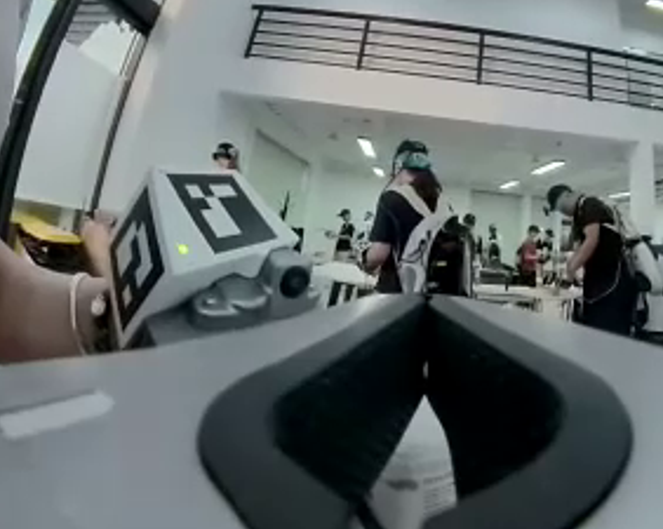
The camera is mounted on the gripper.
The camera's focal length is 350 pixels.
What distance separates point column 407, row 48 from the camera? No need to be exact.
12 feet
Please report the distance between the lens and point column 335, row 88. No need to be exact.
13 feet
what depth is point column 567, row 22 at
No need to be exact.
10 feet
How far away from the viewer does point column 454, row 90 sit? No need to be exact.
12 feet
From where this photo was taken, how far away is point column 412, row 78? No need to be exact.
12 feet
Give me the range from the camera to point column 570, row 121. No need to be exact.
11 feet
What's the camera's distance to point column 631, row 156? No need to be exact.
11 feet
